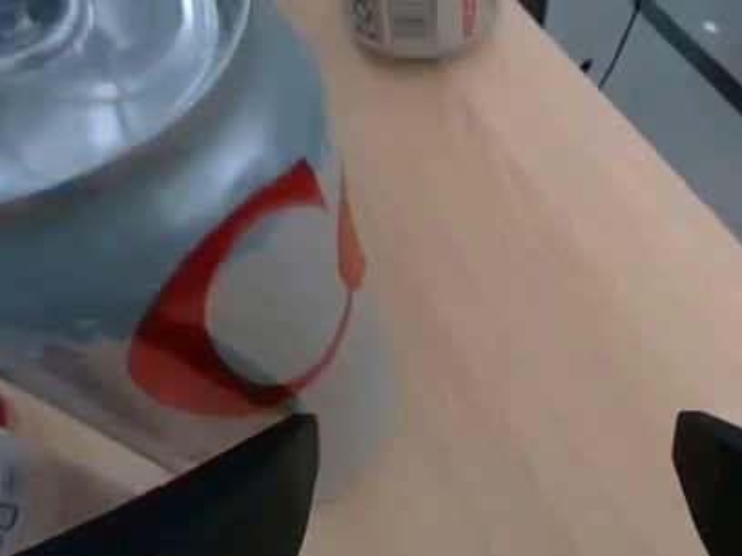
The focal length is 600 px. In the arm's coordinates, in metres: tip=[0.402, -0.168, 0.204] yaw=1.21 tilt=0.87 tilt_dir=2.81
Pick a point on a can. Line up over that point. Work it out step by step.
Can: pixel (117, 248)
Where the gripper would land: (493, 509)
Offset right in the picture ≈ -0.051 m
Offset up in the picture ≈ 0.008 m
Picture right, in the arm's axes = (cos(yaw), sin(yaw)) = (cos(1.21), sin(1.21)) = (0.353, 0.936)
Picture up, in the arm's axes = (-sin(yaw), cos(yaw)) = (-0.936, 0.353)
Move = offset right × picture right + offset up × picture up = -0.051 × (0.353, 0.936) + 0.008 × (-0.936, 0.353) = (-0.025, -0.045) m
Target = tip + move = (0.402, -0.168) + (-0.025, -0.045) = (0.377, -0.213) m
Distance to move = √((-0.025)² + (-0.045)²) = 0.051 m
Already lined up (within 0.02 m)? 0.051 ≥ 0.02, so no
